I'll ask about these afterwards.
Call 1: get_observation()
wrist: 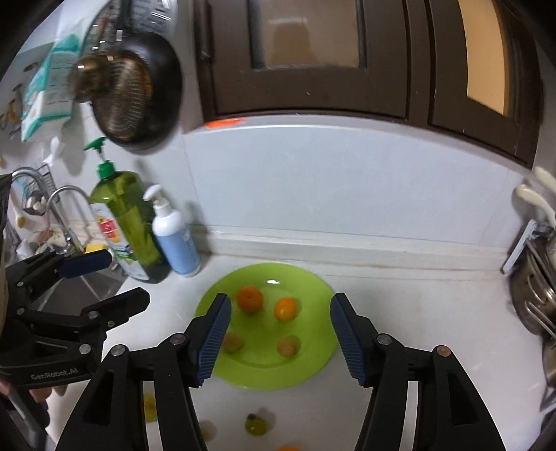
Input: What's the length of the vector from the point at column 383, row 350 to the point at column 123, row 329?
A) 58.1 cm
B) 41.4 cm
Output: B)
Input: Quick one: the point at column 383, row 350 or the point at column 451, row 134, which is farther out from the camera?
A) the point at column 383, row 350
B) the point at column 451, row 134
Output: B)
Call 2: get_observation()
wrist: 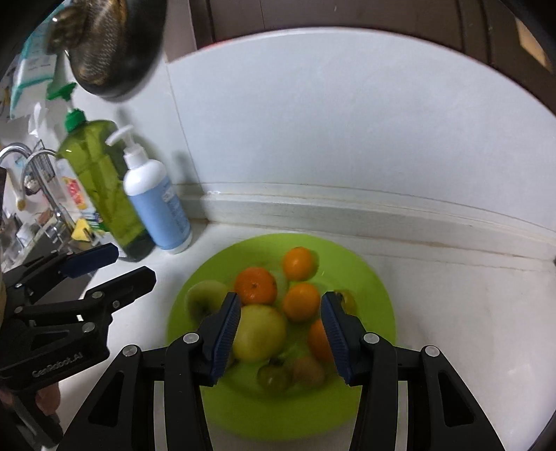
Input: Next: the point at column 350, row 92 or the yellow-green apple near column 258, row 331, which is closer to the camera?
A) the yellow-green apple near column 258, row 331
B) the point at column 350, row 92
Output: A)
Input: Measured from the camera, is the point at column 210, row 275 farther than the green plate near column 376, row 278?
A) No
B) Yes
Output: B)
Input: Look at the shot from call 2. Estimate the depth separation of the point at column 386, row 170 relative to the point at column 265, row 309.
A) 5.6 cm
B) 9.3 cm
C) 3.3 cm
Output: A)
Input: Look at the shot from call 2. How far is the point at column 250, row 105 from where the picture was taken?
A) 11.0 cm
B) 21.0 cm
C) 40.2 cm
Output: B)
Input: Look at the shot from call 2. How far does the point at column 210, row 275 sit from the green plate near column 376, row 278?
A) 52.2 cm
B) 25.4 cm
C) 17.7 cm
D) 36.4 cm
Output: C)
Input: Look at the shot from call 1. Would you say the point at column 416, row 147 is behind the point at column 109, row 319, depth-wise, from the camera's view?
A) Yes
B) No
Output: A)
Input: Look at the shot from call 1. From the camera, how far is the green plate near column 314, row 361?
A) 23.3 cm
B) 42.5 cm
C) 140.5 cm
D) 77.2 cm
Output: A)
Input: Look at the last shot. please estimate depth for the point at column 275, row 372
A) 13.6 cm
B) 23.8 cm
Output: A)
